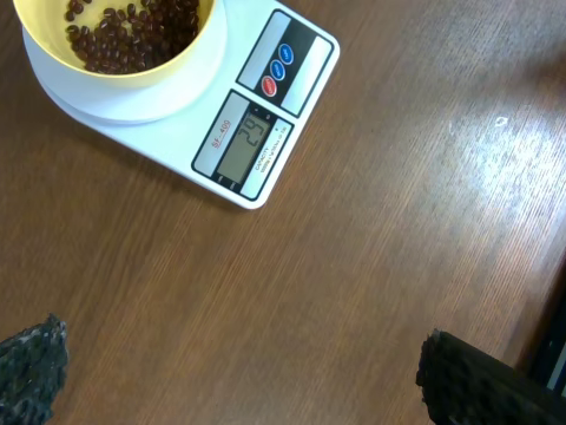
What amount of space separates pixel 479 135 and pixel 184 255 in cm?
26.8

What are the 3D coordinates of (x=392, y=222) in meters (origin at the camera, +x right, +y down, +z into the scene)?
(0.089, 0.008, 0.324)

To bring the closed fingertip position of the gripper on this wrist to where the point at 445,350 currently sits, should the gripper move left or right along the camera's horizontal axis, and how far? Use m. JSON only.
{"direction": "right", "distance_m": 0.047}

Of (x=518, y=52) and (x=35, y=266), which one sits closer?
(x=35, y=266)

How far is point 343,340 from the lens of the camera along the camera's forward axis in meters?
0.311

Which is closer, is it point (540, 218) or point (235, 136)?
point (235, 136)

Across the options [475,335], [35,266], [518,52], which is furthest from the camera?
[518,52]

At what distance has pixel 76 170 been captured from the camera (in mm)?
285

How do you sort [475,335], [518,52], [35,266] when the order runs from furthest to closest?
1. [518,52]
2. [475,335]
3. [35,266]

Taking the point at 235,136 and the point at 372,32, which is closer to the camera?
the point at 235,136

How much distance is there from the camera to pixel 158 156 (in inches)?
10.76

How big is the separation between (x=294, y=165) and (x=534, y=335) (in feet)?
0.815

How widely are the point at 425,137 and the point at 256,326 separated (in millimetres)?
209

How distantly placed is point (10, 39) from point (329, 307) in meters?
0.331

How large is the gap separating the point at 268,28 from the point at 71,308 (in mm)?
262

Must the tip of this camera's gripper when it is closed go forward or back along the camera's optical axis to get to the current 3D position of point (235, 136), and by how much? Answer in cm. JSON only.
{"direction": "forward", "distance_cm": 19.1}

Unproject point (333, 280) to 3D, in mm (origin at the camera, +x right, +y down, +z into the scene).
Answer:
(39, 55, 313)

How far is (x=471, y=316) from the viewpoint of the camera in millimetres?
330

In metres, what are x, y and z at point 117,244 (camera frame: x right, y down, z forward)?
(-0.129, 0.025, 0.287)

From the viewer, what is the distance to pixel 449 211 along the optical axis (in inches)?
13.09

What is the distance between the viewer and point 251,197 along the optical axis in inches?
11.39

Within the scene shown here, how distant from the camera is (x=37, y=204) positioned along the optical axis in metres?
0.279

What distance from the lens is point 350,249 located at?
1.039ft

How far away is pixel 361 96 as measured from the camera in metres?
0.326

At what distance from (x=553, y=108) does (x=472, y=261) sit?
15.5 cm

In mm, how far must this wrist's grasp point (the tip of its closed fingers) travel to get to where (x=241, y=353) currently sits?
218

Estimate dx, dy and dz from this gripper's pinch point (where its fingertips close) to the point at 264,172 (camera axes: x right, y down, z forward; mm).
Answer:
(-5, -64, 197)
